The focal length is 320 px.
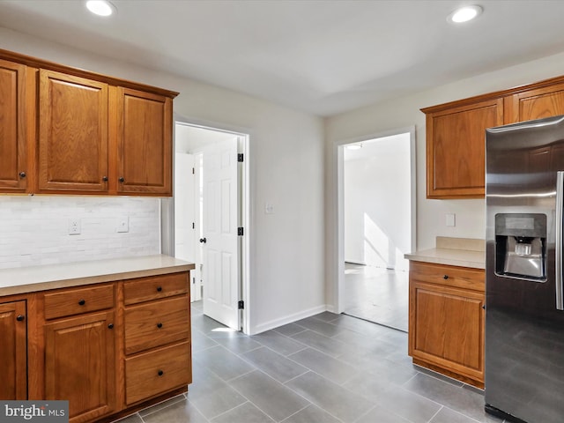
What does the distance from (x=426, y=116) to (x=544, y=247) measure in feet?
4.71

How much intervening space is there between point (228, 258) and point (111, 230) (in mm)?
1325

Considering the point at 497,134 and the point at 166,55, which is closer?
the point at 497,134

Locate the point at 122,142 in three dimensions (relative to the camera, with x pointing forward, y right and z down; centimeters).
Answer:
(221, -110, -47)

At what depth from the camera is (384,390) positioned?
229 cm

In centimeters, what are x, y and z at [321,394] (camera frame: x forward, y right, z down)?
(225, 27, 128)

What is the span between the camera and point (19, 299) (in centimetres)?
164

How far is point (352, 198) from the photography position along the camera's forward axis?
24.9 ft

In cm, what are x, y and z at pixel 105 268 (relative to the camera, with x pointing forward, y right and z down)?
(208, -114, 37)

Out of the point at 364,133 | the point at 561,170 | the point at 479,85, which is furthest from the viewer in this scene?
the point at 364,133

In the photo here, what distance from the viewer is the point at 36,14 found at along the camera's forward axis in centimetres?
189

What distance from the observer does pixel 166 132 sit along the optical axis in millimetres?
2418

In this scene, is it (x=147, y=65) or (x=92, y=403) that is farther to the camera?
(x=147, y=65)

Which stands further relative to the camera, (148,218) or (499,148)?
(148,218)

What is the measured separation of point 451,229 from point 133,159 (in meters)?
2.73

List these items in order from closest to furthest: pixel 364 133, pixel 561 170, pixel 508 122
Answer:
pixel 561 170 → pixel 508 122 → pixel 364 133

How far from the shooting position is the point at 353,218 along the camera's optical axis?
760 centimetres

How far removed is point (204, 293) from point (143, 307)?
1.94 m

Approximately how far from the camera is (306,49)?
7.77 ft

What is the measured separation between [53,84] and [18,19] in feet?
1.40

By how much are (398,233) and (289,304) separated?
12.6 ft

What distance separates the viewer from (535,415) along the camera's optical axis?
6.05 ft

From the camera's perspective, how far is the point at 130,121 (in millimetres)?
2248
